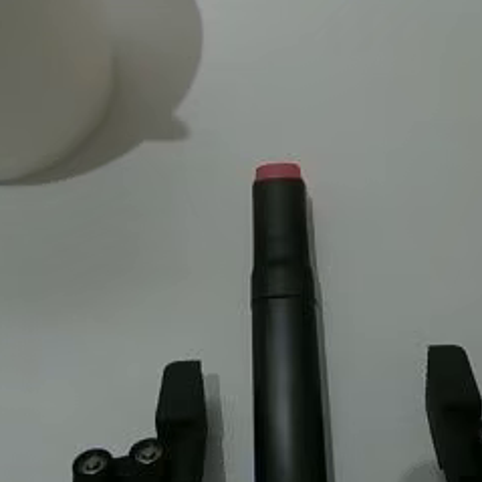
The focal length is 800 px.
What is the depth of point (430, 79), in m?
0.235
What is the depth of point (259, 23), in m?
0.246
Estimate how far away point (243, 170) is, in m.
0.224
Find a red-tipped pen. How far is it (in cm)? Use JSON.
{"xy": [283, 335], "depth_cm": 18.4}
